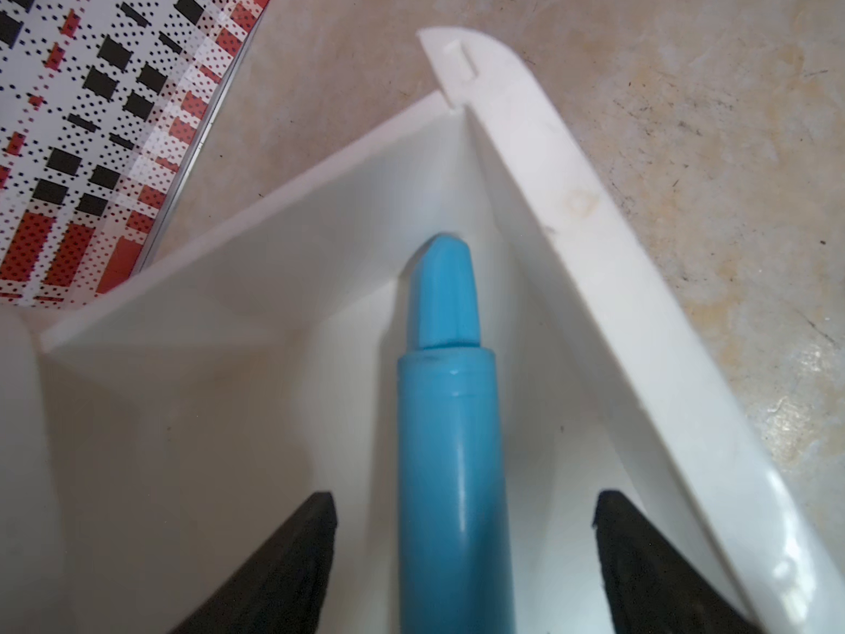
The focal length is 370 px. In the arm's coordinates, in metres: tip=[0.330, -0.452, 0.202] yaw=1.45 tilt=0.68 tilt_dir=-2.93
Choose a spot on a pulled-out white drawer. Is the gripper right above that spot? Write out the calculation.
Pulled-out white drawer: pixel (585, 207)
Where the gripper would land: (469, 504)
Offset right in the picture ≈ 0.032 m
Offset up in the picture ≈ 0.063 m
Picture right, in the arm's axes = (cos(yaw), sin(yaw)) = (cos(1.45), sin(1.45)) = (0.121, 0.993)
Picture up, in the arm's axes = (-sin(yaw), cos(yaw)) = (-0.993, 0.121)
Move = offset right * picture right + offset up * picture up = 0.032 * (0.121, 0.993) + 0.063 * (-0.993, 0.121) = (-0.059, 0.039) m
New position = tip + move = (0.330, -0.452) + (-0.059, 0.039) = (0.271, -0.413) m
Length of the move = sqrt((-0.059)^2 + 0.039^2) = 0.071 m
Lined up (within 0.02 m)? 0.071 >= 0.02, so no
